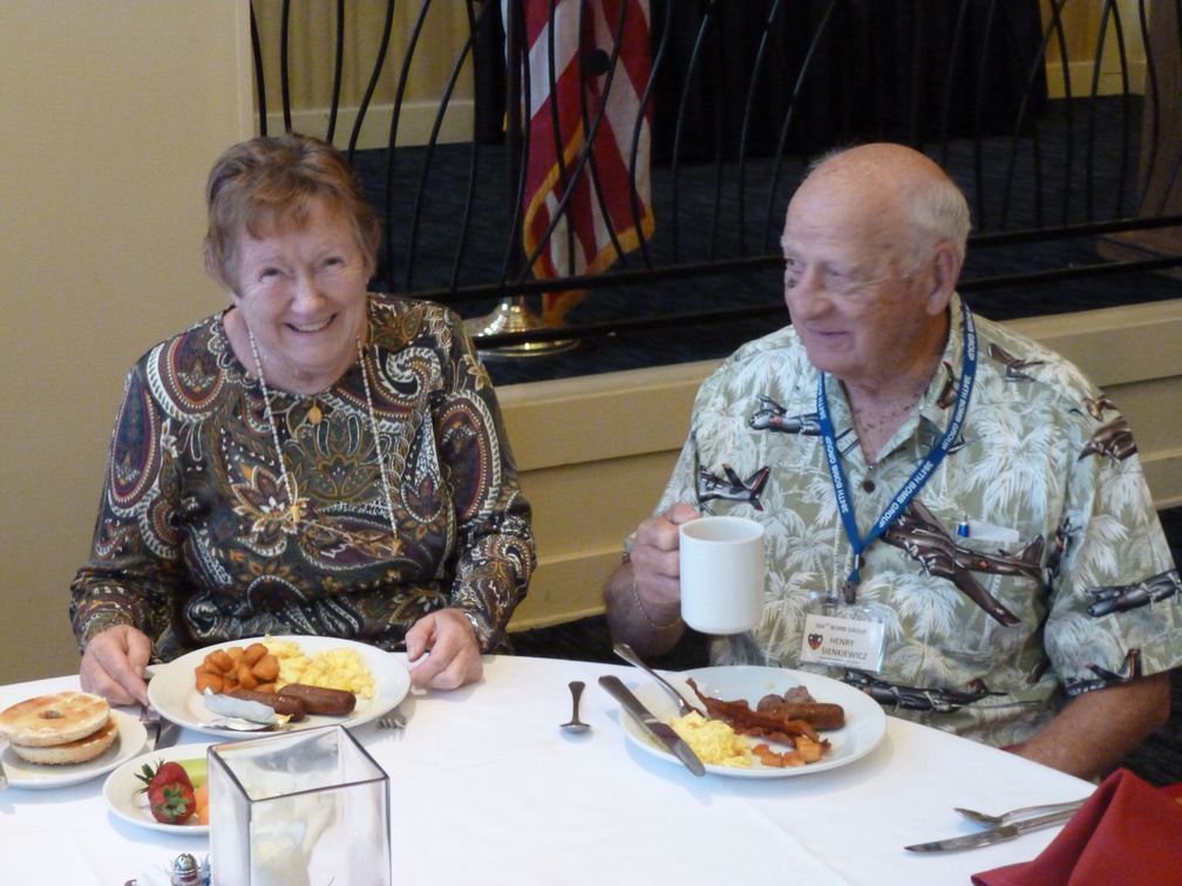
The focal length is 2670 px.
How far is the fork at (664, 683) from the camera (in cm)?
276.6
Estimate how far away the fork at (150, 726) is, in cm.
269.6
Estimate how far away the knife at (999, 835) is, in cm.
245.3
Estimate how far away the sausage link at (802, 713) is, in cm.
265.9
